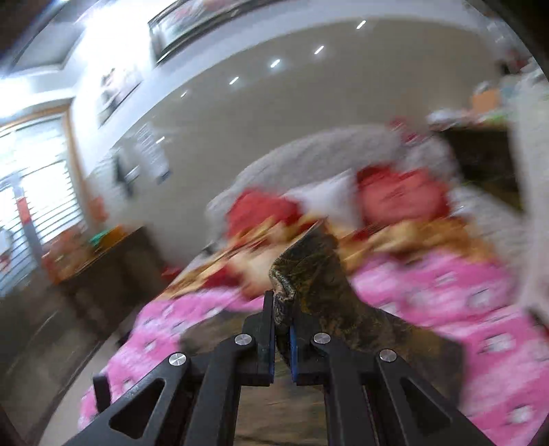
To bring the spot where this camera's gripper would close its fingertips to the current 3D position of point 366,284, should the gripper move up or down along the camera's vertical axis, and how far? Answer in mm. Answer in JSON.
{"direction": "down", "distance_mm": 40}

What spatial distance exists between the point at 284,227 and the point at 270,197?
0.276m

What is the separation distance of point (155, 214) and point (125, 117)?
0.984 meters

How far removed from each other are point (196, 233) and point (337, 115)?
4.248 ft

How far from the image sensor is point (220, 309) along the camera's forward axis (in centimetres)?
47.6

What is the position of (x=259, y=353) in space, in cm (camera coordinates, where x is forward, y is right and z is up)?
(7.6, -0.7, -4.4)

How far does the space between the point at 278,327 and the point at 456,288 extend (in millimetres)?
430

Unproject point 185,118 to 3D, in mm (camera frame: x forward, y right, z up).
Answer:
(1195, -630, 869)

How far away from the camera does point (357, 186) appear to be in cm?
82.2

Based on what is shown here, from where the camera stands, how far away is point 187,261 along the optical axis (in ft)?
5.693

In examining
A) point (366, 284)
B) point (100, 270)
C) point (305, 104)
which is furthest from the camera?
point (100, 270)

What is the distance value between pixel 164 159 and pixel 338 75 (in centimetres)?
132.9

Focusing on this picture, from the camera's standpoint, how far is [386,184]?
763mm

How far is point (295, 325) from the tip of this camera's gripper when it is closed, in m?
0.039

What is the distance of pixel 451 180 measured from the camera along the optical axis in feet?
2.291

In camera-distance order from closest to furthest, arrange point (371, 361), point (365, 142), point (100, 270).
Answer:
point (371, 361) → point (365, 142) → point (100, 270)

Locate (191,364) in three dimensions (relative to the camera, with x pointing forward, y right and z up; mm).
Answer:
(66, -32, -46)

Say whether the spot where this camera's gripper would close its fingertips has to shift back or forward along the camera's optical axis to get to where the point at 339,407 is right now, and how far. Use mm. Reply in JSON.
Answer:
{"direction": "back", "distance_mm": 84}

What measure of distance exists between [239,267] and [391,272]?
1.222ft

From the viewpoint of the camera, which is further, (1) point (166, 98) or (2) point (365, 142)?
(1) point (166, 98)

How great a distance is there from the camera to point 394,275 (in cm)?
37.6

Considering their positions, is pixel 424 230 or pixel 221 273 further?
pixel 221 273

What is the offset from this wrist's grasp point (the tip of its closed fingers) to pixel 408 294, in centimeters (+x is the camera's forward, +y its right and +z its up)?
(20.2, 24.5, -5.9)

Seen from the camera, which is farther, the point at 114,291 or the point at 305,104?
the point at 114,291

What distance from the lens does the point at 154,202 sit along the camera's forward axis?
1.560 metres

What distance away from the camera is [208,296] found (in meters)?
0.526

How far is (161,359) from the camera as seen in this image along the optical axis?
0.410m
